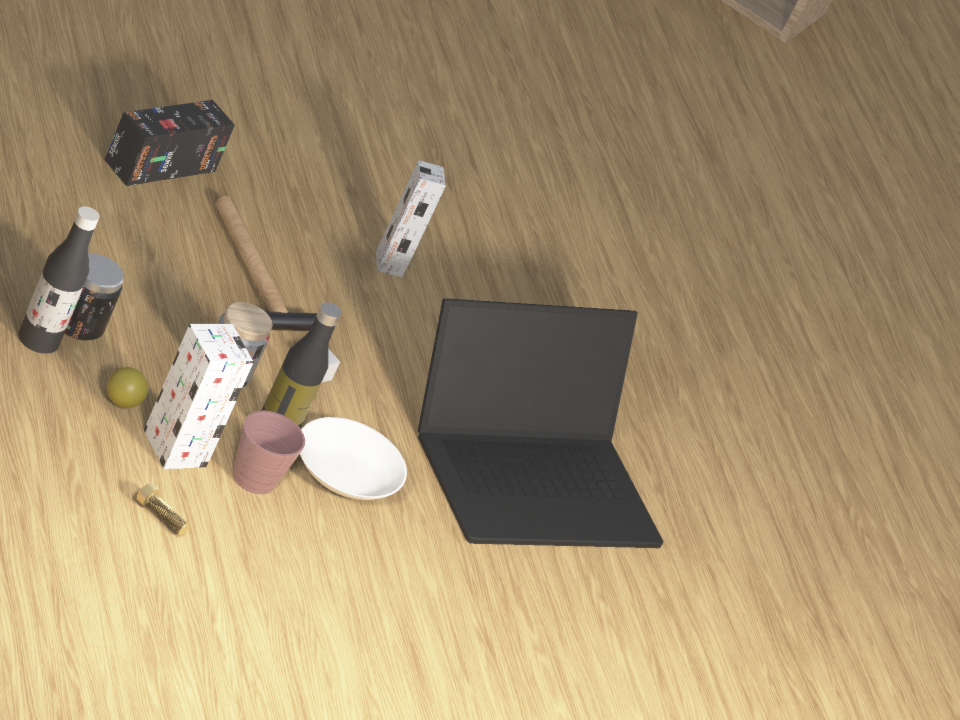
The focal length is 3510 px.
> Set the gripper width for the bowl seen at (352, 459): how wide is it, in centimeters?
Approximately 15cm
> I'm wondering whether the bottle seen at (59, 287) is less wide than 8cm. (yes/no)
Yes
